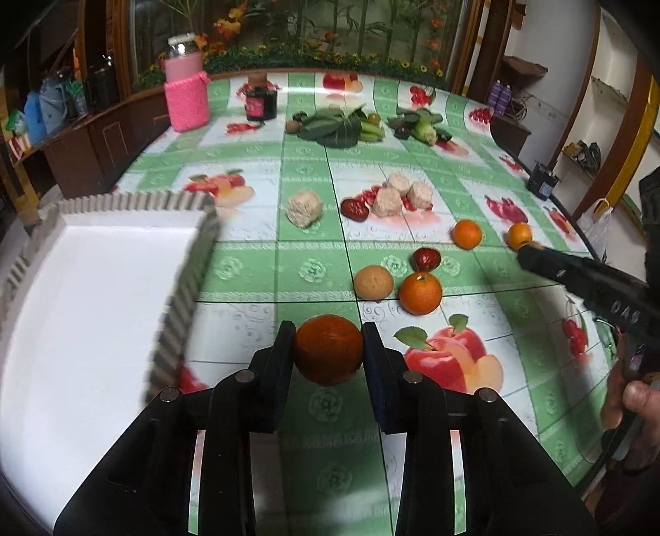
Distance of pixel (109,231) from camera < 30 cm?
Yes.
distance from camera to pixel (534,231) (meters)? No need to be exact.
0.28
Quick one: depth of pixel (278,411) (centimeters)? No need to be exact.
7
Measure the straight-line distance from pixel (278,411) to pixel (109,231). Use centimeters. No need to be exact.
25
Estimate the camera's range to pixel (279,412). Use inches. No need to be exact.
3
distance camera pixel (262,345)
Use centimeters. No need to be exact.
15
